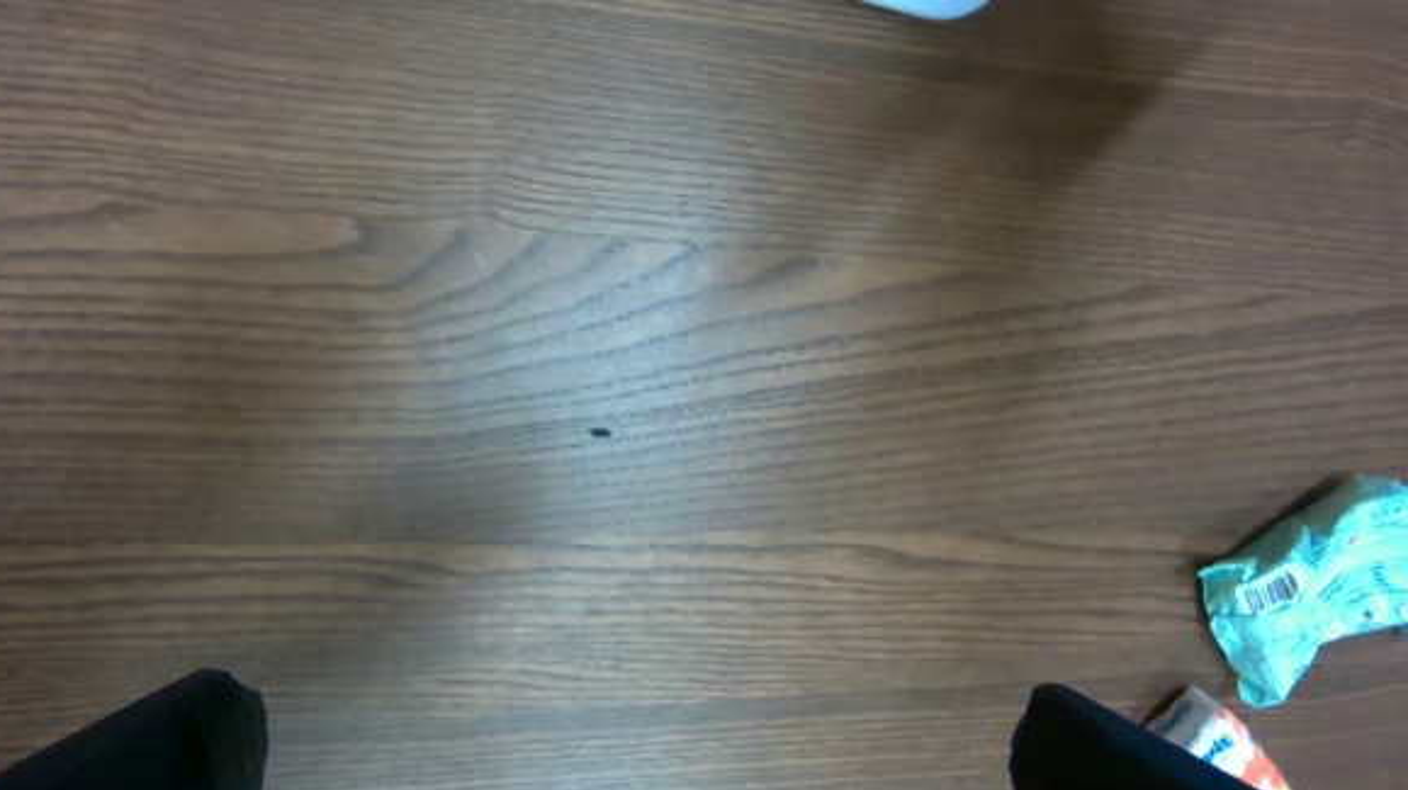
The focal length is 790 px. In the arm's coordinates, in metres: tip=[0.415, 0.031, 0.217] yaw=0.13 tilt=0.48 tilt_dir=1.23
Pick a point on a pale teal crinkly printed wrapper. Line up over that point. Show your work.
Pale teal crinkly printed wrapper: pixel (1307, 591)
Going straight down, the gripper lands at: (499, 504)
Gap right in the picture ≈ 0.381 m
Gap up in the picture ≈ -0.044 m
Picture right, in the arm's axes = (cos(yaw), sin(yaw)) = (cos(0.13), sin(0.13)) = (0.992, 0.130)
Picture up, in the arm's axes = (-sin(yaw), cos(yaw)) = (-0.130, 0.992)
Move = gap right × picture right + gap up × picture up = 0.381 × (0.992, 0.130) + (-0.044) × (-0.130, 0.992) = (0.384, 0.006) m
Target = tip + move = (0.415, 0.031) + (0.384, 0.006) = (0.799, 0.037) m
Distance to move = √(0.384² + 0.006²) = 0.384 m
Lined up before the move (within 0.02 m)? 0.384 ≥ 0.02, so no
